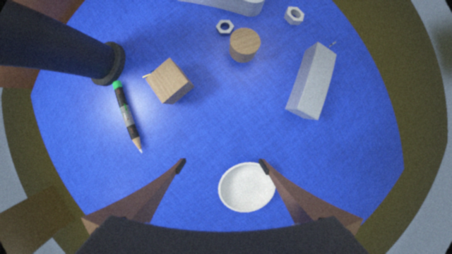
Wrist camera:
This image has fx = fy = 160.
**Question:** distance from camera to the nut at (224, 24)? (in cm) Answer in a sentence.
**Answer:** The distance between the camera and the nut at (224, 24) comes out to 22.6cm.

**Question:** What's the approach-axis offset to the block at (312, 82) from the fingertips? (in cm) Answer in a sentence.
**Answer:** The along-axis distance from the fingertips to the block at (312, 82) works out to 7.1cm.

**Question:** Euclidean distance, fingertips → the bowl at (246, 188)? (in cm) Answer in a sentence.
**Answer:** The gap between the jaw tips and the bowl at (246, 188) is about 15.0cm.

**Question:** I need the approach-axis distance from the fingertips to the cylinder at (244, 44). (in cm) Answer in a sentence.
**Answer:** To be level with the cylinder at (244, 44), the gripper must still advance 8.1cm.

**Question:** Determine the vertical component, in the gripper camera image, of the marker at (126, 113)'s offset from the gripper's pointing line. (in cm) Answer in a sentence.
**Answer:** Measured in the wrist cam image, the marker at (126, 113)'s vertical distance from the end effector's aim line is 3.8cm up.

